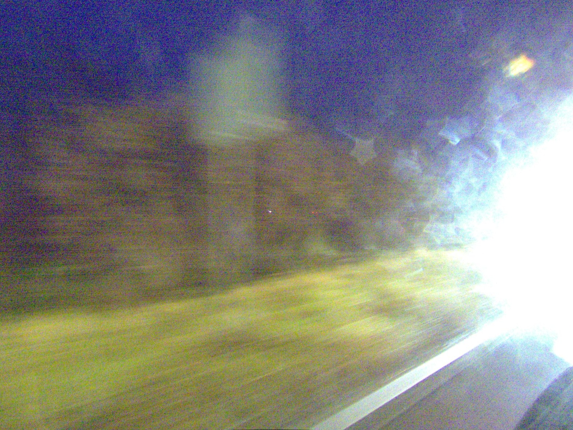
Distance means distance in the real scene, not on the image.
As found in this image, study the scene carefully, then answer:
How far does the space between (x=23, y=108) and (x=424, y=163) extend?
1183 cm

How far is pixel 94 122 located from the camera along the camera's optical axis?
21.5ft

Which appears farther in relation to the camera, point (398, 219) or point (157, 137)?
point (398, 219)

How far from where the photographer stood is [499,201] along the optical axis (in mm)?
77929

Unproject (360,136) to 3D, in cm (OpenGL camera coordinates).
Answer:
(282, 289, -1366)

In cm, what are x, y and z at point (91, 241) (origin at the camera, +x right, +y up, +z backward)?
(-269, -35, -480)

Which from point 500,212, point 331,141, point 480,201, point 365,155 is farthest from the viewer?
point 480,201

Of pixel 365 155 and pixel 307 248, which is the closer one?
pixel 307 248

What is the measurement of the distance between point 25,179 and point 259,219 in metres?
4.74

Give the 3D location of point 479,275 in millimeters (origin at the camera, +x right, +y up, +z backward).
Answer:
(3765, -1131, -7097)

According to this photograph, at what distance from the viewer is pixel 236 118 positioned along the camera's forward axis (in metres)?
3.44

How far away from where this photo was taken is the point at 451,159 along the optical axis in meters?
13.5

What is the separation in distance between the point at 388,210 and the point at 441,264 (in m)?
5.32

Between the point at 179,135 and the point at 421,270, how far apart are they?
681cm

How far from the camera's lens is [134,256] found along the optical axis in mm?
5570

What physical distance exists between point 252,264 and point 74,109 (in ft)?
19.5

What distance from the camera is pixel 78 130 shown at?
593cm

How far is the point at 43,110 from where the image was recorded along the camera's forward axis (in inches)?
219

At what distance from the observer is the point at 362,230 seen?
584 inches

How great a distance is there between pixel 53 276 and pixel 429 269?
6870mm

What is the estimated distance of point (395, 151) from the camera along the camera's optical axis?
12370mm

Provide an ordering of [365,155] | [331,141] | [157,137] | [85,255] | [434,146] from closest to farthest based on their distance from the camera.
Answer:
[85,255] → [157,137] → [331,141] → [365,155] → [434,146]

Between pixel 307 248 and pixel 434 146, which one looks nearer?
pixel 307 248
